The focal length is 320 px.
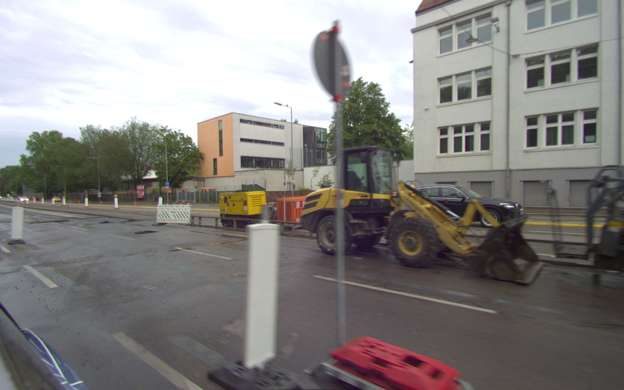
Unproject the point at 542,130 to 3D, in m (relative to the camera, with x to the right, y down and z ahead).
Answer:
(15.23, -3.99, 21.01)

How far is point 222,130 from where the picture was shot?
55.2 meters

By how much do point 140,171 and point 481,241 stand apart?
235ft

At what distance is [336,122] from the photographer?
113 inches

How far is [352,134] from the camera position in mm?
45949

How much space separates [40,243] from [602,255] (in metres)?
15.2

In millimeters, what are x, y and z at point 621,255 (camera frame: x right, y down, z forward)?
(4797, 922, 4952)

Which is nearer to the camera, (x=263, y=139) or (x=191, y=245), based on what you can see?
(x=191, y=245)

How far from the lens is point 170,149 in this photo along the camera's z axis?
55.3m

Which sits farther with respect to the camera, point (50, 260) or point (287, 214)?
point (287, 214)

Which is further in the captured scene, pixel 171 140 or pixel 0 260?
pixel 171 140

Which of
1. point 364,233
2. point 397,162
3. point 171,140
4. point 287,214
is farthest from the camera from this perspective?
point 171,140

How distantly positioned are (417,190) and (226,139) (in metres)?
50.4

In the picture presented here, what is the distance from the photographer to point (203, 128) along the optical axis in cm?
5961

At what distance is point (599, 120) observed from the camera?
19.2m

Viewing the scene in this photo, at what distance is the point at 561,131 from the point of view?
20447 millimetres

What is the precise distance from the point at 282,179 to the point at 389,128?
1749 cm

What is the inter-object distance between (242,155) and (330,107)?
53060mm

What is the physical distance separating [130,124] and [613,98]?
75.1m

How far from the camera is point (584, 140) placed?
19.7m

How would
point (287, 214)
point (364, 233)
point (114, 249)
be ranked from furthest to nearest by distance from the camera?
point (287, 214)
point (114, 249)
point (364, 233)

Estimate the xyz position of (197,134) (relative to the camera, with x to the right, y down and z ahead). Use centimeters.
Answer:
(-2084, -1098, 6146)

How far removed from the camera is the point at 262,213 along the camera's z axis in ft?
47.7
